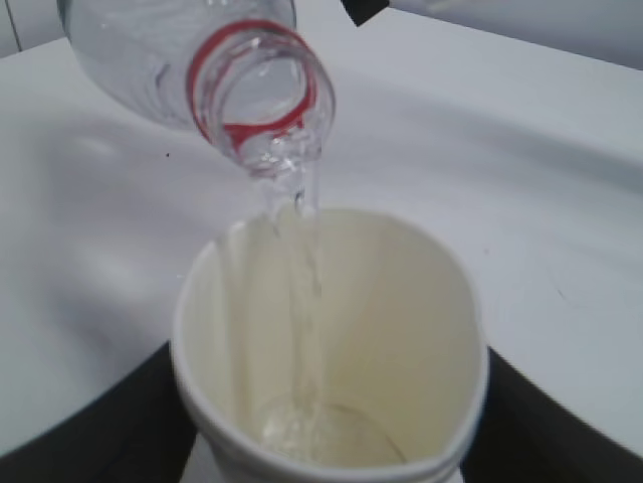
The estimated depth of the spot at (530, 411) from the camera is 0.09 metres.
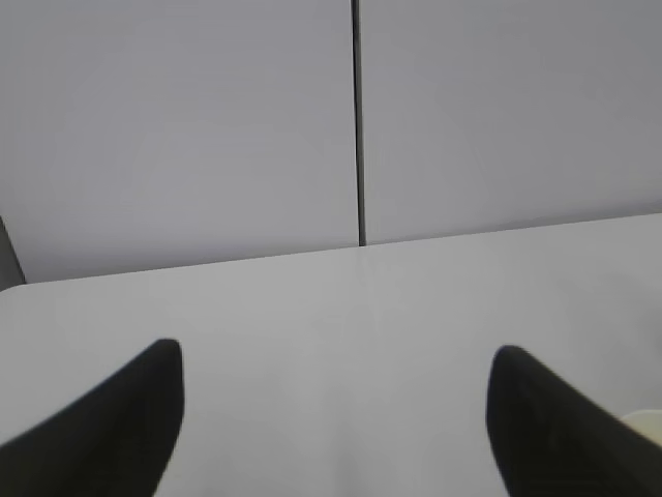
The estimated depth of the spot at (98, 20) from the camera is 0.46 metres.
